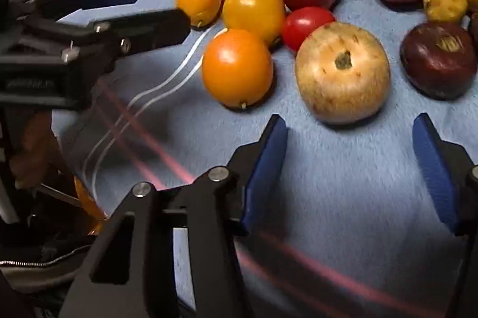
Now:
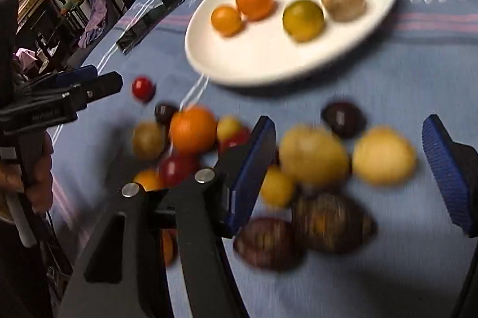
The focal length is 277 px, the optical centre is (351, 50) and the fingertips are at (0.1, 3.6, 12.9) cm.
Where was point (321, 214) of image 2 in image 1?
out of view
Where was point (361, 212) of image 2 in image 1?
out of view
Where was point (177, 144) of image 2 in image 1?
out of view
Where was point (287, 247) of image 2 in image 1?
[471, 57]
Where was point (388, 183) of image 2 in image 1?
out of view
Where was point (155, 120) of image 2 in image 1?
out of view
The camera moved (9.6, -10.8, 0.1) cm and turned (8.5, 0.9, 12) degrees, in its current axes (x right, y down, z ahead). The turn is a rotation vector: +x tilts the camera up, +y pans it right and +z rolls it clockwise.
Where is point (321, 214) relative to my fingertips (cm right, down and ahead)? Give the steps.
Match in image 1: out of view, so can't triangulate
Depth ≈ 13.3 cm
Right of the camera ≈ -1.6 cm
Down from the camera ≈ 9.1 cm
From the fingertips = (right, down, depth) − fingertips = (-1.6, 9.1, 13.3) − (0.1, 3.6, 12.9) = (-1.7, 5.5, 0.4) cm
Between the fingers? no
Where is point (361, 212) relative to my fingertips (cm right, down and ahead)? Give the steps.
Match in image 1: out of view, so can't triangulate
Depth ≈ 13.8 cm
Right of the camera ≈ 0.6 cm
Down from the camera ≈ 9.3 cm
From the fingertips = (right, down, depth) − fingertips = (0.6, 9.3, 13.8) − (0.1, 3.6, 12.9) = (0.5, 5.7, 0.9) cm
Between the fingers? no
